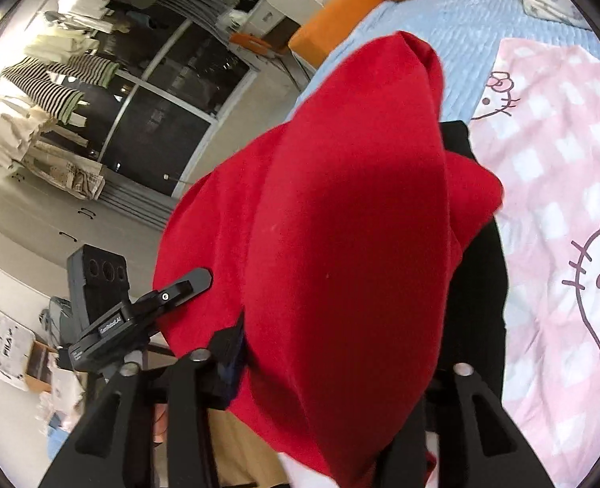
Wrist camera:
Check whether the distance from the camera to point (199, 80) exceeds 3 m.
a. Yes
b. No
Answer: b
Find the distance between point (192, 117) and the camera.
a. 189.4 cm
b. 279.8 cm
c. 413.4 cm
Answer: a
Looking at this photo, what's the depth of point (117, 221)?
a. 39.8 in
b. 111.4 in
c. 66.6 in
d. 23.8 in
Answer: c
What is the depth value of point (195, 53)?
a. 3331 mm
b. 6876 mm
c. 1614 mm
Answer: c
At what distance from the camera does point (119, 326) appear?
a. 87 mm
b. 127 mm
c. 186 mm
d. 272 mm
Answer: b
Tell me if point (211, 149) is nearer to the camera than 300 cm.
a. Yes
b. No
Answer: a
